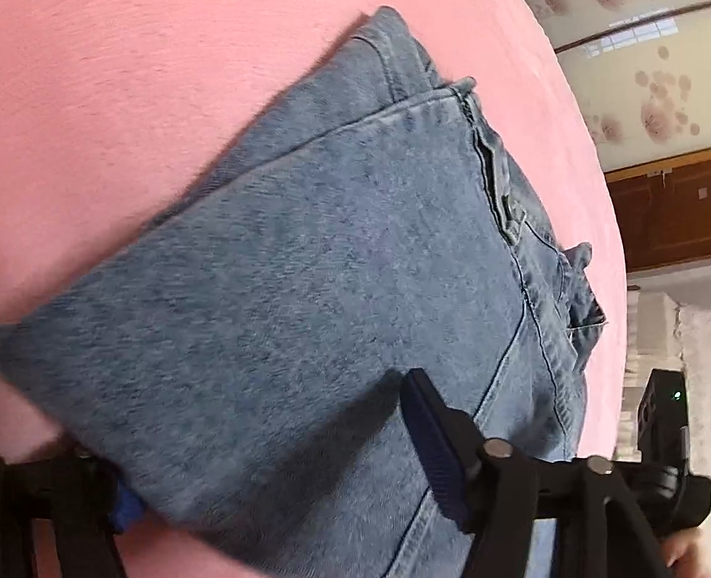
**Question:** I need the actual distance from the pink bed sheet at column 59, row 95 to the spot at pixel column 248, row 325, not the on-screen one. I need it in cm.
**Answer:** 7.6 centimetres

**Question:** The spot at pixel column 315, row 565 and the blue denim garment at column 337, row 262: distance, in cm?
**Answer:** 9.4 centimetres

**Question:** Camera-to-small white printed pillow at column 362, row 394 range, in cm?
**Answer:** not found

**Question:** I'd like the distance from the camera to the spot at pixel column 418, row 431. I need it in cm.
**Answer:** 10.4 centimetres

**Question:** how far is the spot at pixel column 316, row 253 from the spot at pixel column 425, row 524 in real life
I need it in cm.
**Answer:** 10.9 centimetres

